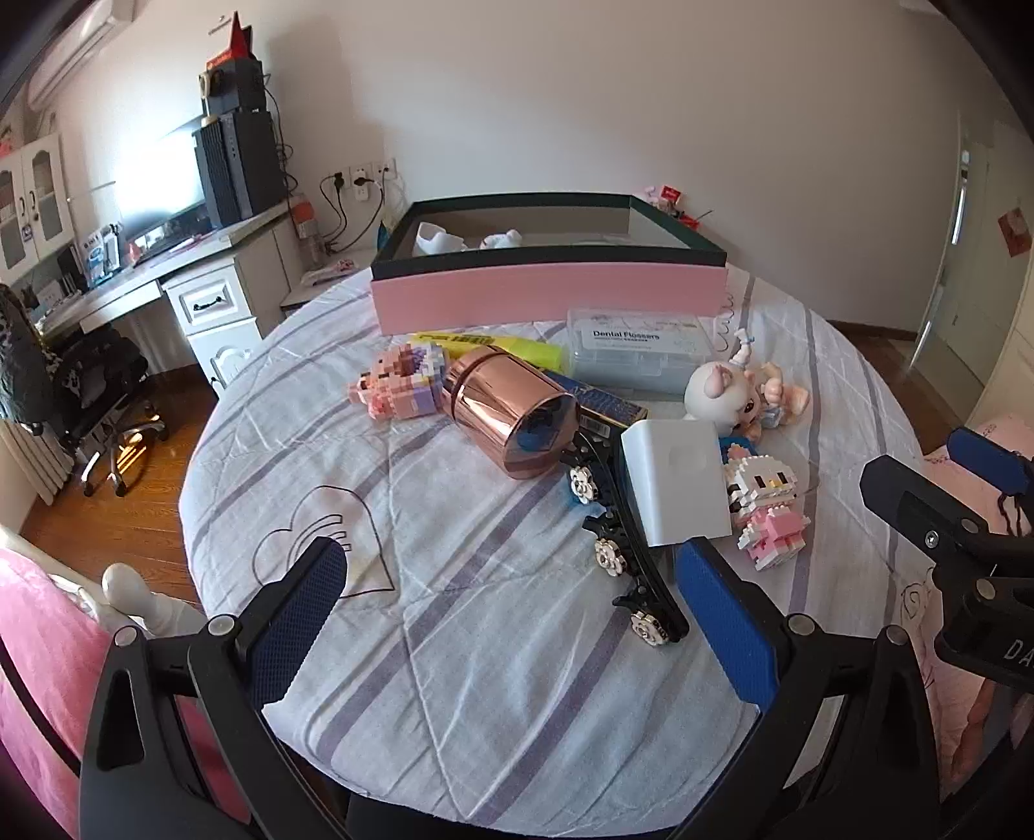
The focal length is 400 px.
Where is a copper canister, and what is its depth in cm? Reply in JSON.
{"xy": [515, 412], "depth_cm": 16.4}
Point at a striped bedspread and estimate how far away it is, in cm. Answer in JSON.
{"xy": [475, 680], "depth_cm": 11.5}
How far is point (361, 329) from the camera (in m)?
0.30
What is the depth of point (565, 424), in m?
0.18
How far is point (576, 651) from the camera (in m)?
0.12
